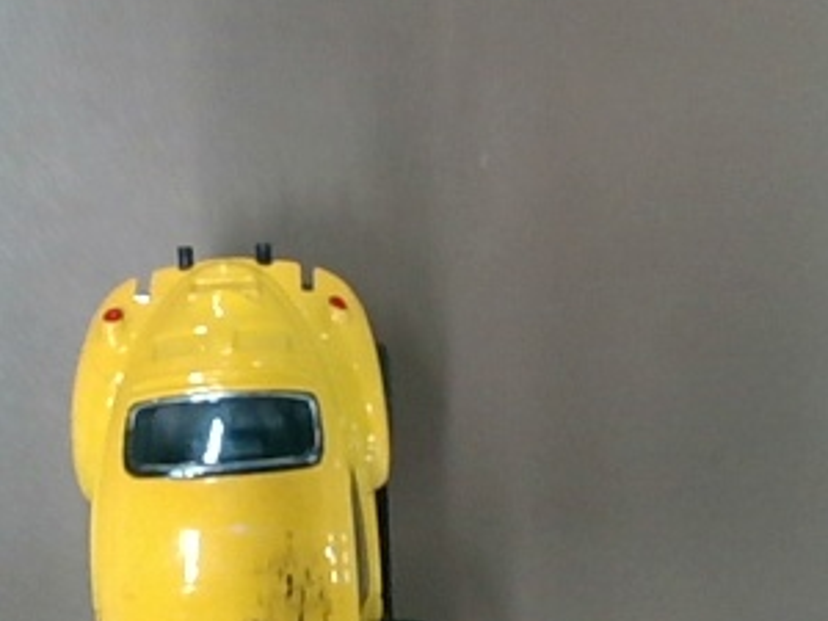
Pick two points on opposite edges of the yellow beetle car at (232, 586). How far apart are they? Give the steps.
True size ~ 3.9 cm
Edges: (95, 586), (382, 586)
Size in the image = 382 - 95 = 287 px
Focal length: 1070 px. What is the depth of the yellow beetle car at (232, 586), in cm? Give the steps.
Distance from the camera = focal length * true size / size in the image = 1070 * 3.9 / 287 = 14.5 cm
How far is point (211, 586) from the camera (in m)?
0.136
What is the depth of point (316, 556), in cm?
13.9
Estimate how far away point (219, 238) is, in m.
0.214
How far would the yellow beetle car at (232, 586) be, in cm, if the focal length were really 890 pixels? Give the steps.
Distance from the camera = focal length * true size / size in the image = 890 * 3.9 / 287 = 12.1 cm
